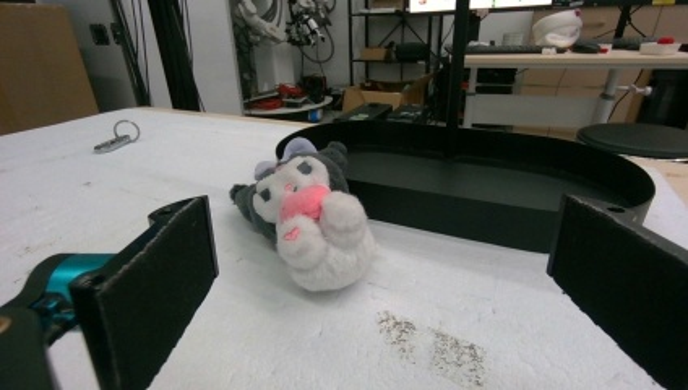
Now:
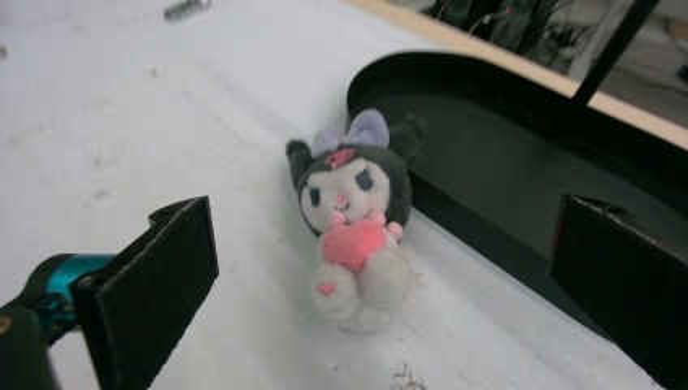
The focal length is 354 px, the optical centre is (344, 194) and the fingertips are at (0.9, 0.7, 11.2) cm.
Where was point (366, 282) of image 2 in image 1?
[325, 219]
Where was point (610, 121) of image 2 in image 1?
[481, 132]
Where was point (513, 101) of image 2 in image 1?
[407, 143]
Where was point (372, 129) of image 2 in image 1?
[302, 148]
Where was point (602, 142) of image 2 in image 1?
[482, 150]
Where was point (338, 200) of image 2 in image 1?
[286, 188]
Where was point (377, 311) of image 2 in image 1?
[343, 251]
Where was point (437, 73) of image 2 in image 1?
[344, 139]
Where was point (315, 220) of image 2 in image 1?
[269, 211]
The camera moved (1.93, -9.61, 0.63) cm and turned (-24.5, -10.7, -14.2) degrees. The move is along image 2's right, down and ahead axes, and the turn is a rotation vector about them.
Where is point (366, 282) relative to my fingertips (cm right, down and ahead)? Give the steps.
Match in image 1: (325, 219)
Lens distortion: small
Corrected for the turn = (325, 219) rotated by (24.5, 10.7, 14.2) degrees = (407, 65)
Shift in y = 65 - 282 = -217 px
Pixels from centre = 65 - 194 = -129 px
Depth = (focal length * move down - pixels from centre * move ahead) / shift = (354 * (-9.61) - (-129) * 0.63) / (-217) = (-3401.94 - (-81.27)) / (-217) = -3320.67 / (-217) = 15.3 cm
Right of the camera = (x - centre x) * depth / focal length = (366 - 344) * 15.3 / 354 = 1.0 cm
Down from the camera = (y - centre y) * depth / focal length = (282 - 194) * 15.3 / 354 = 3.8 cm
From the fingertips = (right, down, depth) - fingertips = (1.0, 3.8, 15.3) - (0.9, 0.7, 11.2) = (0.1, 3.1, 4.1) cm
Would the fingertips close on that exact spot? no
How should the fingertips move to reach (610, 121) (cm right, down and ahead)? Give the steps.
Match in image 1: (481, 132)
Lens distortion: small
Corrected for the turn = (481, 132) rotated by (24.5, 10.7, 14.2) degrees = (635, -5)
Shift in y = -5 - 121 = -126 px
Pixels from centre = -5 - 194 = -199 px
Depth = (focal length * move down - pixels from centre * move ahead) / shift = (354 * (-9.61) - (-199) * 0.63) / (-126) = (-3401.94 - (-125.37)) / (-126) = -3276.57 / (-126) = 26.0 cm
Right of the camera: about 19.8 cm
Down from the camera: about -5.4 cm
From the fingertips = (right, down, depth) - fingertips = (19.8, -5.4, 26.0) - (0.9, 0.7, 11.2) = (18.9, -6.1, 14.8) cm
Would the fingertips close on that exact spot? no
